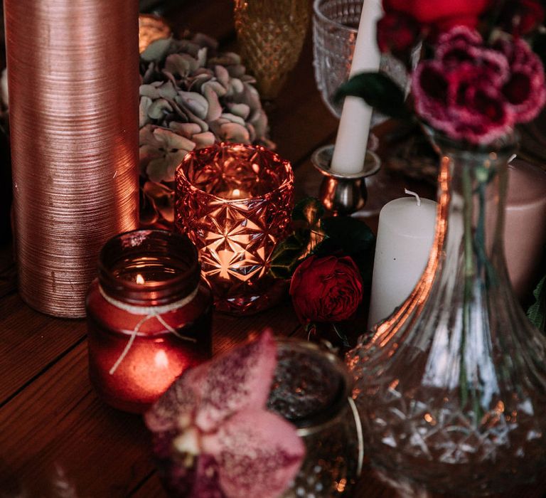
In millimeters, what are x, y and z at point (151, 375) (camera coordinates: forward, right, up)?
(571, -87, -91)

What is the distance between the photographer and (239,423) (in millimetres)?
441

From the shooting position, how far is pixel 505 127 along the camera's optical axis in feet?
1.30

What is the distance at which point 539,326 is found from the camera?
63cm

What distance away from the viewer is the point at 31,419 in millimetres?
581

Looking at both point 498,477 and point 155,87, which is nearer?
point 498,477

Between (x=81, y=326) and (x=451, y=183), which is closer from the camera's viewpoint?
(x=451, y=183)

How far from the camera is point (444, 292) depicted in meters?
0.51

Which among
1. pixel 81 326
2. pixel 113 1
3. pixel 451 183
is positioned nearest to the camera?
pixel 451 183

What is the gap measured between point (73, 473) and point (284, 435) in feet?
0.59

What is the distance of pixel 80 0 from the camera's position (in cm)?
56

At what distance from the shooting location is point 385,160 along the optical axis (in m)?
0.94

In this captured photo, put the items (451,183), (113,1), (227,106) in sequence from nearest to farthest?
(451,183) < (113,1) < (227,106)

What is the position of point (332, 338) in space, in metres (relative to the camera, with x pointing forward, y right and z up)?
(0.67, 0.05, -0.08)

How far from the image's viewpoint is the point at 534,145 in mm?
604

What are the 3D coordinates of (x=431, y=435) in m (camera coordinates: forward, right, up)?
(0.51, 0.10, -0.12)

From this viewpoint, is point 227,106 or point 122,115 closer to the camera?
point 122,115

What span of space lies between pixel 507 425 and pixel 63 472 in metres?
0.29

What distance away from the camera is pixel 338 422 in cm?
47

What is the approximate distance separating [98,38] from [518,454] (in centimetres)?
41

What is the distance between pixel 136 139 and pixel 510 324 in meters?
0.33

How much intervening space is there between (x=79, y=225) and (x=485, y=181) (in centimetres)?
34

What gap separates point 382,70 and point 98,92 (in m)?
0.35
